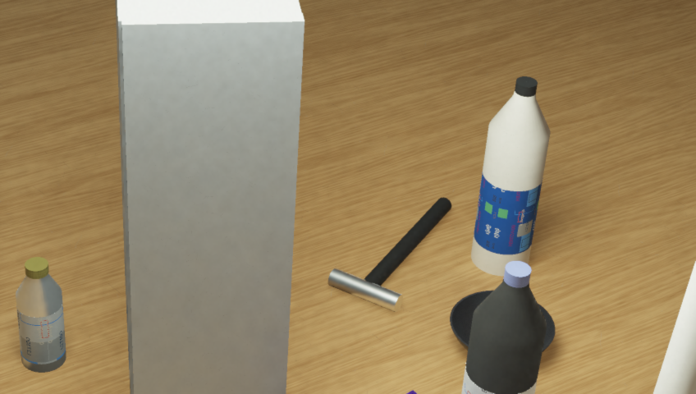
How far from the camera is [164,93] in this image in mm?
1473

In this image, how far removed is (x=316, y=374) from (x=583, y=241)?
0.528 m

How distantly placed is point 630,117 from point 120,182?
910 mm

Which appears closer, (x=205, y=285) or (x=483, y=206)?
(x=205, y=285)

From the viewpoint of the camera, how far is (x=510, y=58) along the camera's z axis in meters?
2.699

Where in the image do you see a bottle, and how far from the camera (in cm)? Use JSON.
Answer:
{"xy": [510, 181], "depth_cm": 205.4}

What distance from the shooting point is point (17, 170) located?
2300mm

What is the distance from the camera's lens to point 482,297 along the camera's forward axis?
2.052 metres

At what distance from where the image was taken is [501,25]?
280.4 cm

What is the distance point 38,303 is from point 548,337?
0.694 m

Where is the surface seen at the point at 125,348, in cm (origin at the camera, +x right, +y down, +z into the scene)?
(-30.4, 20.7, 196.7)

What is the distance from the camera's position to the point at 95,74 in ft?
8.397

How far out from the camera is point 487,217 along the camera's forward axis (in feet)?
6.909

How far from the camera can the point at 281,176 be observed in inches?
61.18

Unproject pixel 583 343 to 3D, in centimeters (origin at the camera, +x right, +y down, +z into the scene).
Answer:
(33.3, 20.7, 203.5)

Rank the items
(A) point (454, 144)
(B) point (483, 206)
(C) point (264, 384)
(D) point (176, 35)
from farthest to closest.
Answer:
(A) point (454, 144) → (B) point (483, 206) → (C) point (264, 384) → (D) point (176, 35)

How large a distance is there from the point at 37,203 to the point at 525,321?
901mm

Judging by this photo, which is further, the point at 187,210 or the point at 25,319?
the point at 25,319
